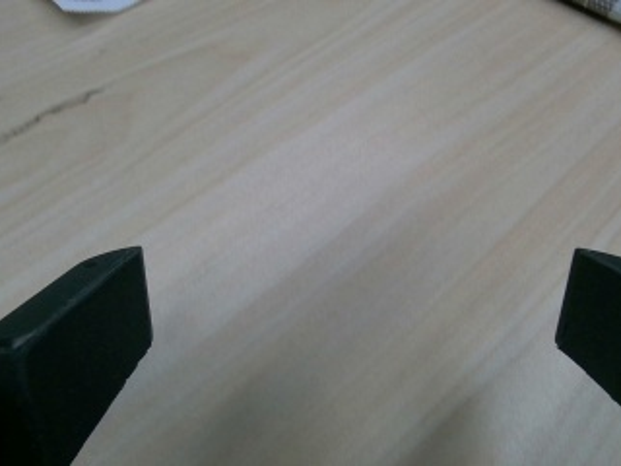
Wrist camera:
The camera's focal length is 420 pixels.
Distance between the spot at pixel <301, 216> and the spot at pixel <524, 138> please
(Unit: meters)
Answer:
0.097
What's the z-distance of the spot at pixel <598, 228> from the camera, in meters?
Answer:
0.148
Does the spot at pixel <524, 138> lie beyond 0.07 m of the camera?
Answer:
Yes.
